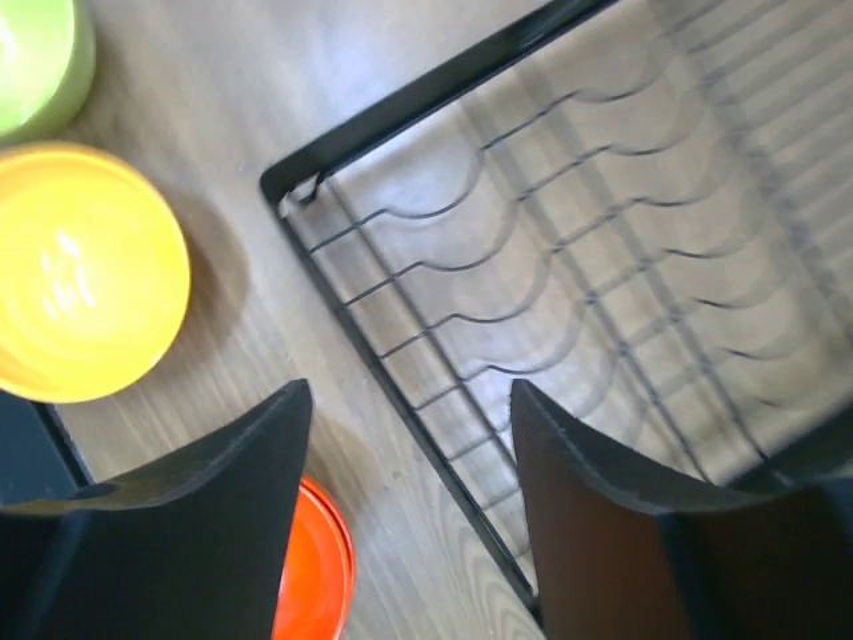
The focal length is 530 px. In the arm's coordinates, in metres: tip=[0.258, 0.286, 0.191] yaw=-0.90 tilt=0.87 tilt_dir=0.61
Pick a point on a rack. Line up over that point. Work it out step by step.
Rack: pixel (593, 210)
Spot straight below the gripper: (399, 354)
Offset right in the image ~ 0.121 m
Offset up in the image ~ 0.088 m
Image right, in the arm's axes = (cos(yaw), sin(yaw)) = (cos(-0.90), sin(-0.90)) = (0.622, -0.783)
Image up, in the arm's axes = (-sin(yaw), cos(yaw)) = (0.783, 0.622)
Move = offset right * image right + offset up * image up = 0.121 * (0.622, -0.783) + 0.088 * (0.783, 0.622) = (0.144, -0.040) m
Goal = tip + move = (0.258, 0.286) + (0.144, -0.040) = (0.402, 0.246) m
Distance to move = sqrt(0.144**2 + (-0.040)**2) = 0.149 m
Lined up already (within 0.02 m)? 0.149 >= 0.02, so no
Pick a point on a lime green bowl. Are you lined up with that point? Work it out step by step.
Lime green bowl: pixel (45, 34)
Spot straight below the gripper: (399, 354)
Offset right in the image ~ -0.173 m
Offset up in the image ~ 0.165 m
Image right, in the arm's axes = (cos(yaw), sin(yaw)) = (cos(-0.90), sin(-0.90)) = (0.622, -0.783)
Image up, in the arm's axes = (-sin(yaw), cos(yaw)) = (0.783, 0.622)
Move = offset right * image right + offset up * image up = -0.173 * (0.622, -0.783) + 0.165 * (0.783, 0.622) = (0.022, 0.238) m
Goal = tip + move = (0.258, 0.286) + (0.022, 0.238) = (0.280, 0.524) m
Distance to move = sqrt(0.022**2 + 0.238**2) = 0.239 m
Lined up (within 0.02 m)? 0.239 >= 0.02, so no
